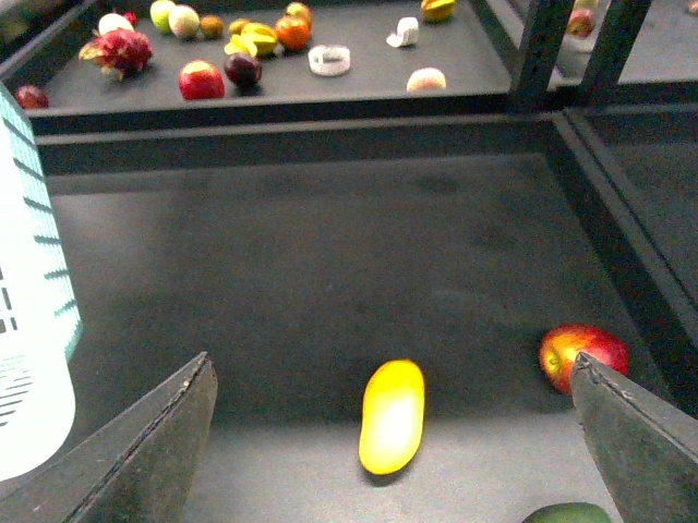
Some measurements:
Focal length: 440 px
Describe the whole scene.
A dark, shallow bin holds a few items, including a yellow oval fruit, a red and yellow round fruit and a dark green object at the bottom edge. Behind it, another dark bin holds many colourful fruits and a few white objects. Two grey textured gripper fingers reach in from the lower corners, and a white object with teal edging stands at the left.
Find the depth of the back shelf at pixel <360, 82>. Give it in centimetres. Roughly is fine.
The back shelf at pixel <360, 82> lies at roughly 96 cm from the camera.
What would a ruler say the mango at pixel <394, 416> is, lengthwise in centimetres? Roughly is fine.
The overall length of the mango at pixel <394, 416> works out to 11 cm.
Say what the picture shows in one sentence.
A gripper's two grey fingers reach over a dark bin with a few fruit-like items in it, with more fruit in another bin behind.
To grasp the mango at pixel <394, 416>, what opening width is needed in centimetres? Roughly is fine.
The real-world width of the mango at pixel <394, 416> is close to 6 cm.
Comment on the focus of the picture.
Slightly soft overall
